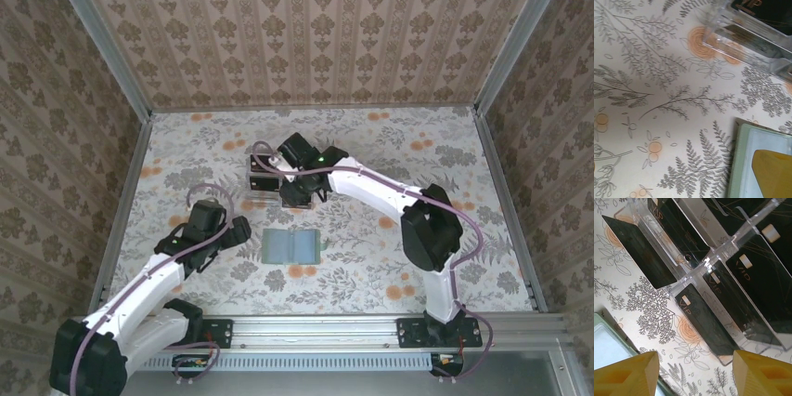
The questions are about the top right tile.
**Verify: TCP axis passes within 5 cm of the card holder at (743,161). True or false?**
False.

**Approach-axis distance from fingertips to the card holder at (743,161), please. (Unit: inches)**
The axial distance from the jaws to the card holder at (743,161) is 2.3 in.

